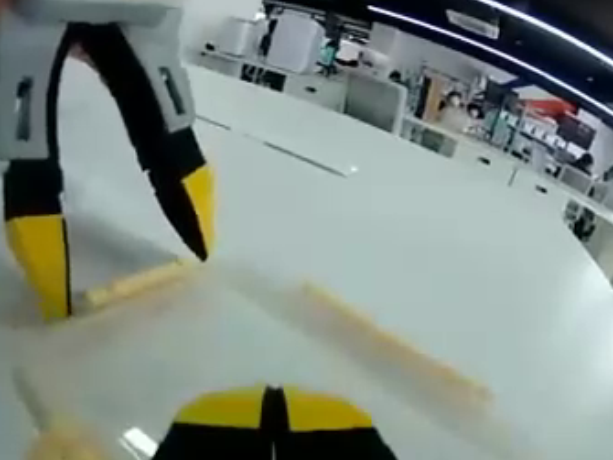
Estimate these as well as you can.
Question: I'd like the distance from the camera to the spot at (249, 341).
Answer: approximately 6.6 inches

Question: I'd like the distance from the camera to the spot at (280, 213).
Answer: approximately 12.2 inches

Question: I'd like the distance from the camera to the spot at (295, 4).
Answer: approximately 207.3 inches

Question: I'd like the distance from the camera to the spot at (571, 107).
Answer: approximately 186.4 inches

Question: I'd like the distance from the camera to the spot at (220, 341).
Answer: approximately 6.4 inches

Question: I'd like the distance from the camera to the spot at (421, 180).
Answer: approximately 23.6 inches

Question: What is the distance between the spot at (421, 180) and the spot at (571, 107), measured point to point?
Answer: approximately 236.3 inches

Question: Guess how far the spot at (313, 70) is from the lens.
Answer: approximately 106.7 inches

